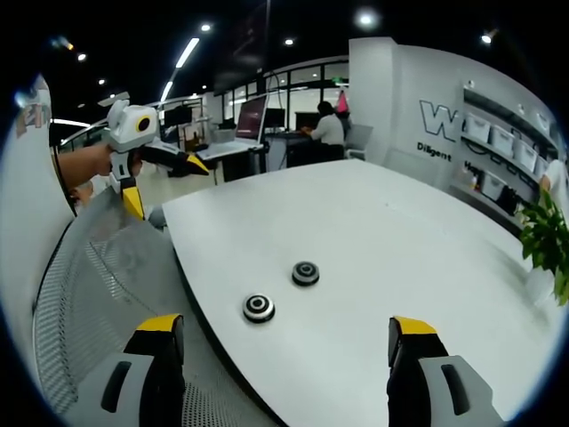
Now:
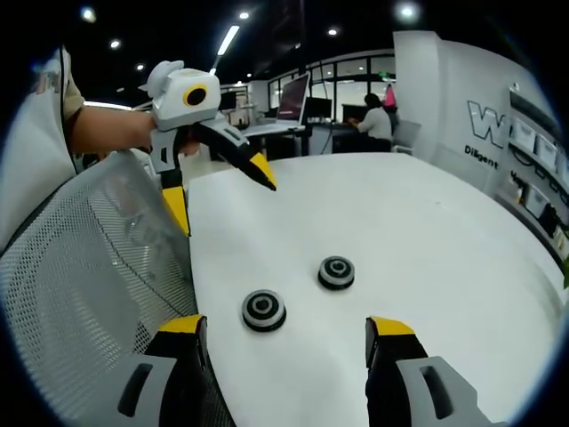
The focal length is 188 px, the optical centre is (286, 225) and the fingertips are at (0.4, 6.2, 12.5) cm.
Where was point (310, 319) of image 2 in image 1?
[292, 310]
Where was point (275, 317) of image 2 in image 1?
[267, 310]
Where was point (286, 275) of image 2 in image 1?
[263, 278]
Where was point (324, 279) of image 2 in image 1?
[297, 279]
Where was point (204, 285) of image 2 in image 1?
[201, 292]
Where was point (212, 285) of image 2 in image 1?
[207, 291]
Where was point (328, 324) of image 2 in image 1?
[306, 311]
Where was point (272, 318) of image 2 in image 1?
[266, 311]
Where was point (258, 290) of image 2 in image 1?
[251, 293]
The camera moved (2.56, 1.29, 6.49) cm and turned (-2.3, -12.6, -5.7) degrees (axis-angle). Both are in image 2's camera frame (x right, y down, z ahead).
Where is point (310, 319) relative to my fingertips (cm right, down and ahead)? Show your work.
Same point in image 1: (292, 310)
Lens distortion: too large to triangulate
Estimated depth ≈ 17.5 cm
Right of the camera ≈ 2.4 cm
Down from the camera ≈ 9.7 cm
Offset = (right, down, depth) - fingertips = (2.4, 9.7, 17.5) - (0.4, 6.2, 12.5) = (2.0, 3.5, 5.0) cm
Is that point where the fingertips would close? no
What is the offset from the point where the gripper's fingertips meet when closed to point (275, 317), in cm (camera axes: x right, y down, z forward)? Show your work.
Same point in image 1: (267, 310)
Lens distortion: too large to triangulate
Estimated depth ≈ 16.2 cm
Right of the camera ≈ -1.1 cm
Down from the camera ≈ 8.6 cm
Offset = (right, down, depth) - fingertips = (-1.1, 8.6, 16.2) - (0.4, 6.2, 12.5) = (-1.5, 2.4, 3.7) cm
Is that point where the fingertips would close? no
